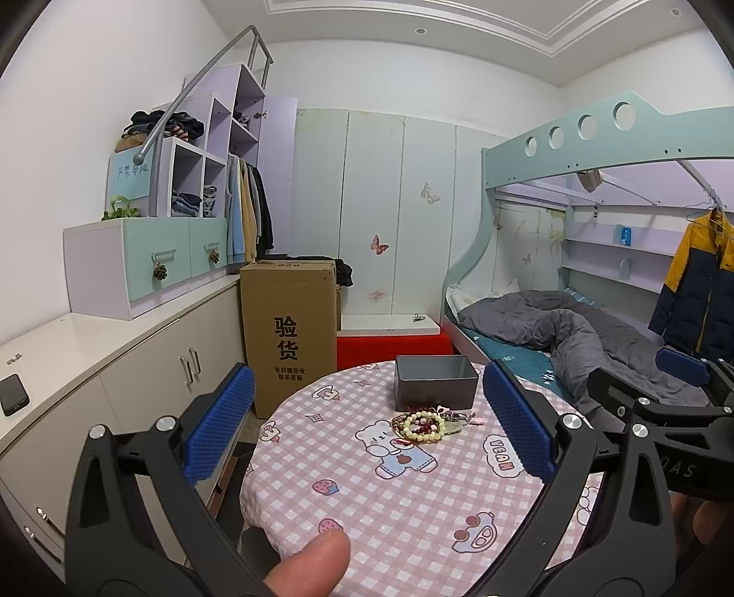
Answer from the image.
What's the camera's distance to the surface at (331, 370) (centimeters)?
134.8
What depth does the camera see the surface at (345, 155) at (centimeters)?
180.5
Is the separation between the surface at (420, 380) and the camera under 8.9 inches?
No.
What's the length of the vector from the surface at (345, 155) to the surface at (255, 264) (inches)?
39.6
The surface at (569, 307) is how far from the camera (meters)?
1.500
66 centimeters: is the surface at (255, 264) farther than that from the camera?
Yes.
